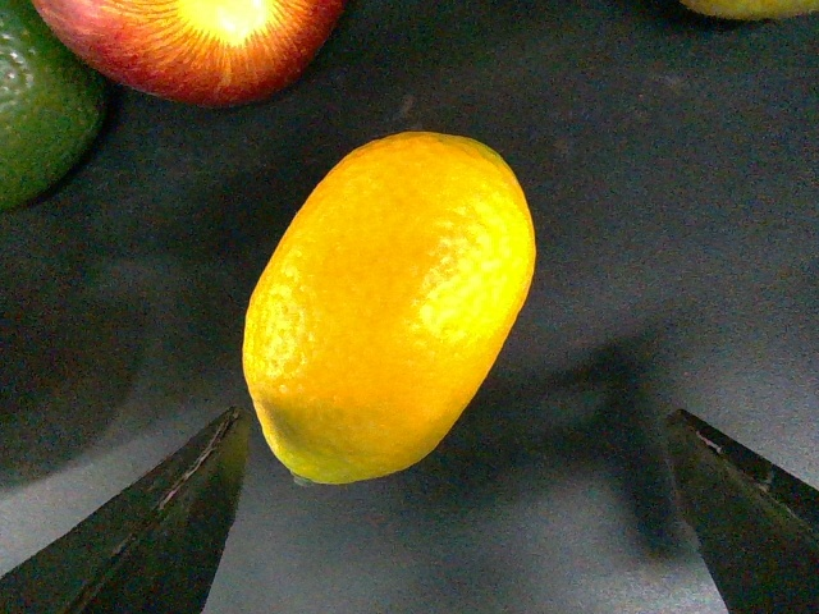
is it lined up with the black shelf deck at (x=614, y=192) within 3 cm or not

no

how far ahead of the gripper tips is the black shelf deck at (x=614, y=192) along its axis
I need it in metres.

0.056 m

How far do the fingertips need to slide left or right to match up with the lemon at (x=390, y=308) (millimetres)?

left by 11 mm

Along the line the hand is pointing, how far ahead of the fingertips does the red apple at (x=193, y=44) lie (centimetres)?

4.5 cm

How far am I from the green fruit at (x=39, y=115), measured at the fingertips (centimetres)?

12.6 cm

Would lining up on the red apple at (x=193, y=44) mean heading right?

no

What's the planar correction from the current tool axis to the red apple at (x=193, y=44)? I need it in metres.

left by 0.054 m, up by 0.066 m

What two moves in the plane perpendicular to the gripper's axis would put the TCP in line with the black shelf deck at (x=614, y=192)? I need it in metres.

right by 0.046 m, up by 0.030 m

